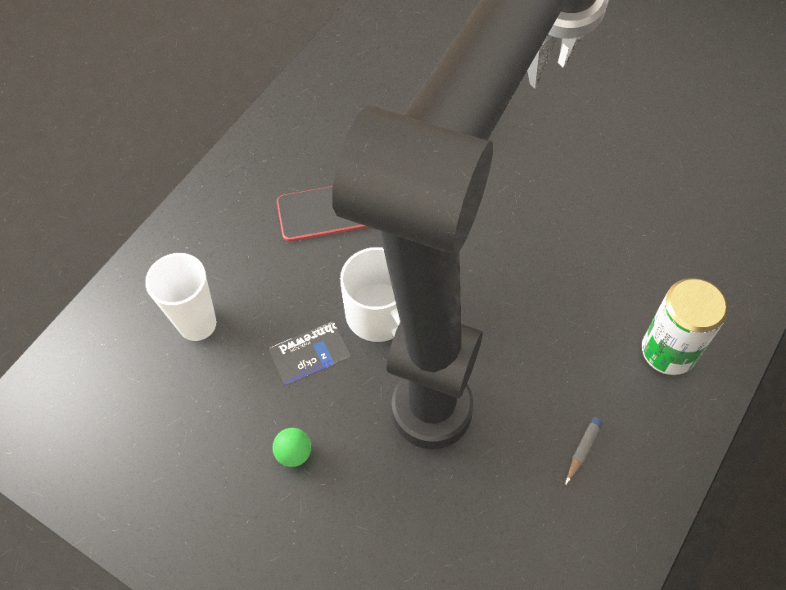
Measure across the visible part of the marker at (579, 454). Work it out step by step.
Real size ≈ 8.4 cm
Edges: (565, 484), (598, 418)
Size in pixels = √((598 - 565)² + (484 - 418)²) = 74 px
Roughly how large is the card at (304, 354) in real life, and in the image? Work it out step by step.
Real size ≈ 8.4 cm
Edges: (277, 366), (341, 338)
Size in pixels = √((341 - 277)² + (366 - 338)²) = 70 px
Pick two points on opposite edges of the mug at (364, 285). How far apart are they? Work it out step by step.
Real size ≈ 11.0 cm
Edges: (357, 252), (377, 341)
Size in pixels = √((377 - 357)² + (341 - 252)²) = 91 px
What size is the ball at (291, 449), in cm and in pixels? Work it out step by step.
Real size ≈ 4.2 cm
Edges: (291, 428), (291, 466)
Size in pixels = 466 - 428 = 38 px
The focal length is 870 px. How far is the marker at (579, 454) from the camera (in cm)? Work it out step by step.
Depth = focal length · real size / size in pixels = 870 · 8.4 / 74 = 98.8 cm
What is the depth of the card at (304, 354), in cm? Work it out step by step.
Depth = focal length · real size / size in pixels = 870 · 8.4 / 70 = 104.4 cm
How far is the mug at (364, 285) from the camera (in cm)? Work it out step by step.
Depth = focal length · real size / size in pixels = 870 · 11.0 / 91 = 105.2 cm
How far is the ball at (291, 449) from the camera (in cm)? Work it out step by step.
Depth = focal length · real size / size in pixels = 870 · 4.2 / 38 = 96.2 cm
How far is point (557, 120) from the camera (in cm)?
121.2
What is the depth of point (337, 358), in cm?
104.4
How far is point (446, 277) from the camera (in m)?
0.616
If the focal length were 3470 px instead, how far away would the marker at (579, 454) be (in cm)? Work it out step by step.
Depth = focal length · real size / size in pixels = 3470 · 8.4 / 74 = 393.9 cm
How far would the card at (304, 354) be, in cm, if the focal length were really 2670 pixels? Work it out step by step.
Depth = focal length · real size / size in pixels = 2670 · 8.4 / 70 = 320.4 cm
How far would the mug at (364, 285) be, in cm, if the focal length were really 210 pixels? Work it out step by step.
Depth = focal length · real size / size in pixels = 210 · 11.0 / 91 = 25.4 cm
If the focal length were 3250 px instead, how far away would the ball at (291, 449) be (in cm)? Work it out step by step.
Depth = focal length · real size / size in pixels = 3250 · 4.2 / 38 = 359.2 cm
